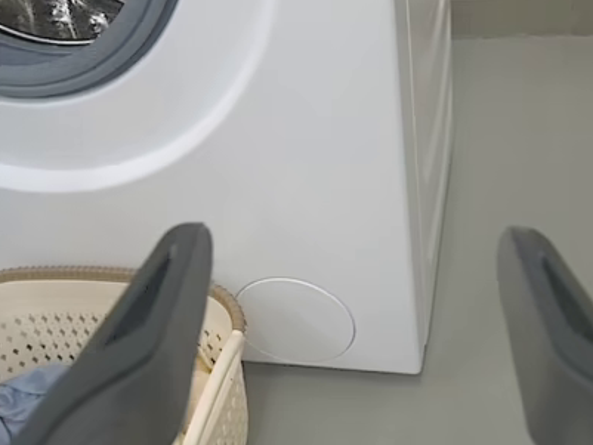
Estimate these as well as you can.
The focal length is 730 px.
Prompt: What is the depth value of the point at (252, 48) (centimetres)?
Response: 48.4 cm

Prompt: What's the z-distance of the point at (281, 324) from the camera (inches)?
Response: 25.1 in

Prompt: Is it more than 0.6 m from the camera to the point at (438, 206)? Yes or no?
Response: yes

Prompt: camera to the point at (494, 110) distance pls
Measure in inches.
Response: 39.4 in

